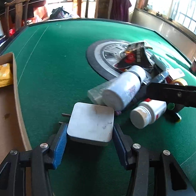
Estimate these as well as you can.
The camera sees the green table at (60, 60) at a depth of 21.7 centimeters.
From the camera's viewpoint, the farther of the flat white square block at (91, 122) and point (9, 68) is point (9, 68).
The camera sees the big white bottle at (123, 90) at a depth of 12.7 centimeters.
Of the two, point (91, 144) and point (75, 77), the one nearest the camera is point (91, 144).
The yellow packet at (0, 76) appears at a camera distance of 12.8 centimeters.
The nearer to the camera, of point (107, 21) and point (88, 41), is point (88, 41).
